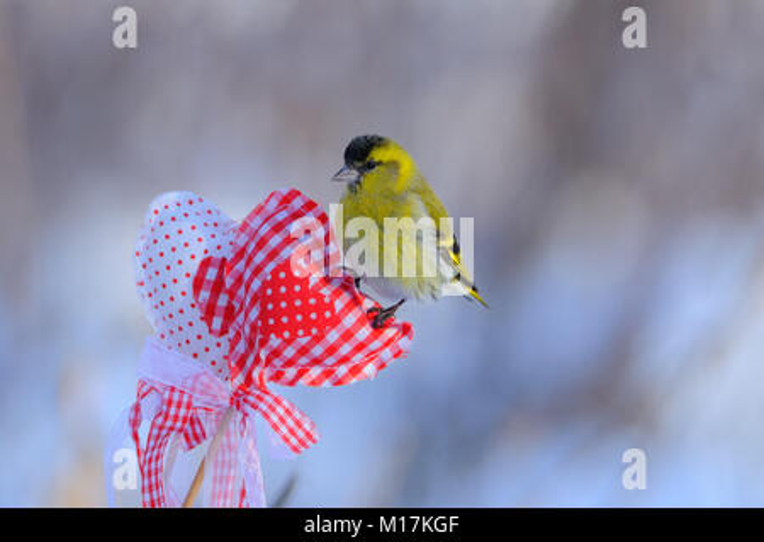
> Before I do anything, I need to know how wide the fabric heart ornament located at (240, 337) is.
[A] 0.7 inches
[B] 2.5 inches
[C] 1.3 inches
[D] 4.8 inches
D
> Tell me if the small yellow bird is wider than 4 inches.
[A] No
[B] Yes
A
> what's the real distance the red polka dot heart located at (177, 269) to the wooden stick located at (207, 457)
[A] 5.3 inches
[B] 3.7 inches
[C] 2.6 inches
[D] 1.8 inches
B
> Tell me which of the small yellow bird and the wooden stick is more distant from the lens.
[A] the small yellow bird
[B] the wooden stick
A
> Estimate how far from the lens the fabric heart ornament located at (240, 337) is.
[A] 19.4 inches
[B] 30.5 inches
A
